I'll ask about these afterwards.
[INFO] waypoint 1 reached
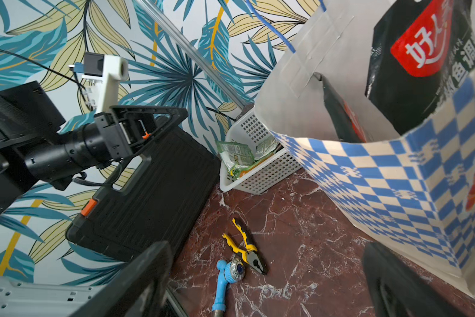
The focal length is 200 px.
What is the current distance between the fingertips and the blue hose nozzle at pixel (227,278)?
414 millimetres

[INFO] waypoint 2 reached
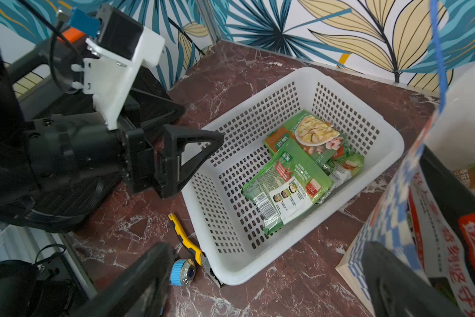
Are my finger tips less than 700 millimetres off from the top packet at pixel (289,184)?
yes

